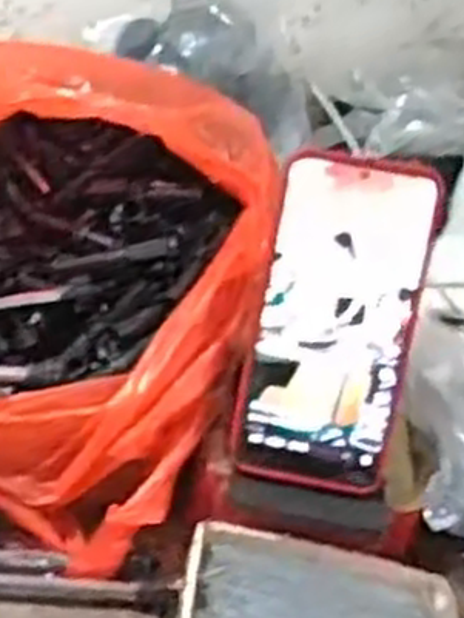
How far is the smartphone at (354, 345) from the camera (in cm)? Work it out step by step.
Edge pixels: (372, 158), (306, 486)
Physical span across the line of sight ≈ 16.6 cm
Apparent span = √((372 − 306)² + (486 − 158)²) = 335 px
Focal length ≈ 1080 px
Distance from the camera = focal length × physical span ÷ apparent span = 1080 × 16.6 ÷ 335 = 53.5 cm
